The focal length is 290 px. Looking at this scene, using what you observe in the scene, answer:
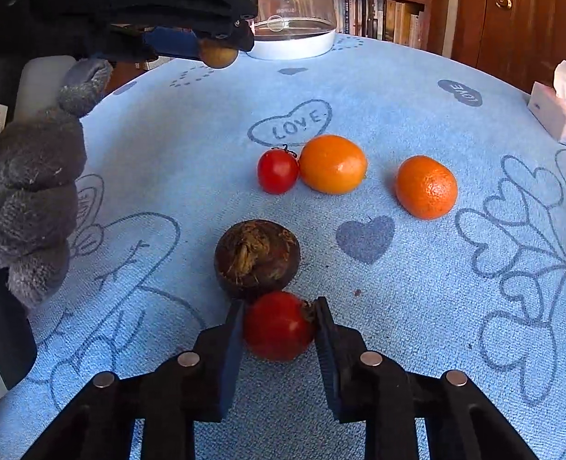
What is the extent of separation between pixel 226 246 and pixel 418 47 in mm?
1218

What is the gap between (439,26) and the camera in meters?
0.815

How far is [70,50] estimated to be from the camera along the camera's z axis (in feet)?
0.216

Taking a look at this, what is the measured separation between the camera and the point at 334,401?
0.069 metres

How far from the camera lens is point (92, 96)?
0.228ft

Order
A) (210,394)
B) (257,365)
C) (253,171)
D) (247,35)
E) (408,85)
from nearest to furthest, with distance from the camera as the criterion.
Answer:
(210,394) → (257,365) → (247,35) → (253,171) → (408,85)

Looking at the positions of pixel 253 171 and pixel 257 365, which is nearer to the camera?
pixel 257 365

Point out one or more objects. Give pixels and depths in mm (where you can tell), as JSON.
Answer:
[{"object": "smaller red tomato", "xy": [277, 171], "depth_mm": 165}, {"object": "dark brown water chestnut", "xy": [256, 257]}, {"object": "orange kumquat", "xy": [333, 164], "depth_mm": 157}]

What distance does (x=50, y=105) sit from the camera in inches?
2.43

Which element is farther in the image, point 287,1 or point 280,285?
point 287,1

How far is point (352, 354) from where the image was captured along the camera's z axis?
0.267ft

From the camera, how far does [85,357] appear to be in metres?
0.110

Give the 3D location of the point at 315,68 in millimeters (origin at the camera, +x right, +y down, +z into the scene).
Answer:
(40, -199, 309)

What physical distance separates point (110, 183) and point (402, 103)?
0.912ft

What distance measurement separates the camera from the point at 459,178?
178 millimetres

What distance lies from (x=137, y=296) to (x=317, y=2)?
0.409 m

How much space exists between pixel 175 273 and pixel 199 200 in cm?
5.5

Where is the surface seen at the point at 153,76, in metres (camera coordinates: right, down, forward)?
(-0.186, -0.224, 0.338)
